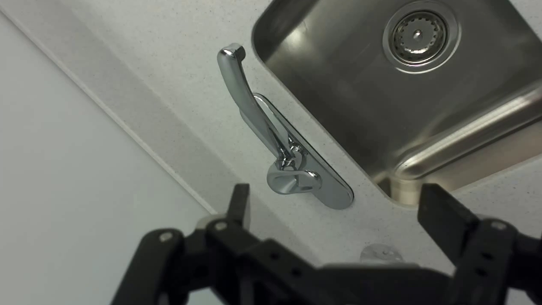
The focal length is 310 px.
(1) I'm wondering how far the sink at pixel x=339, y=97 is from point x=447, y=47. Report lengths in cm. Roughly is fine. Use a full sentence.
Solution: The segment joining point x=447, y=47 and the sink at pixel x=339, y=97 has a length of 19 cm.
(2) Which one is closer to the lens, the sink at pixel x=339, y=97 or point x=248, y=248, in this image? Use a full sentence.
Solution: For the sink at pixel x=339, y=97 versus point x=248, y=248, closer to the camera is point x=248, y=248.
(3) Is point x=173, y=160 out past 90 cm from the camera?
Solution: No.
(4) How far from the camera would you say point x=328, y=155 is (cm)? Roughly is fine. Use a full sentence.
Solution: The estimated depth of point x=328, y=155 from the camera is 52 cm.
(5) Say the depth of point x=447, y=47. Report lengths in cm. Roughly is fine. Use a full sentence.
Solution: Relative to the camera, point x=447, y=47 sits at a depth of 52 cm.
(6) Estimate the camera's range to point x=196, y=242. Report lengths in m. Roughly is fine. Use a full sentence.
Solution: From where the picture was taken, point x=196, y=242 is about 0.11 m away.
